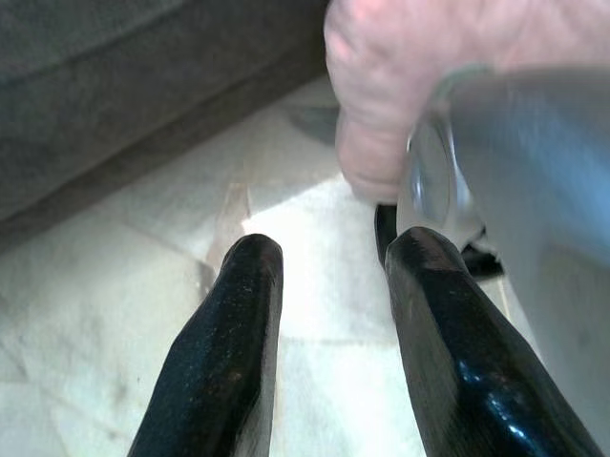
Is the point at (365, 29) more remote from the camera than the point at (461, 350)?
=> yes
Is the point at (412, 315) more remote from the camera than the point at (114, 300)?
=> no
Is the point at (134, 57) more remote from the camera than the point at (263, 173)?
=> no
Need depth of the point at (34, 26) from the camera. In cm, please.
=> 23.2
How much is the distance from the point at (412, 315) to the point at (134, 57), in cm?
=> 29.4
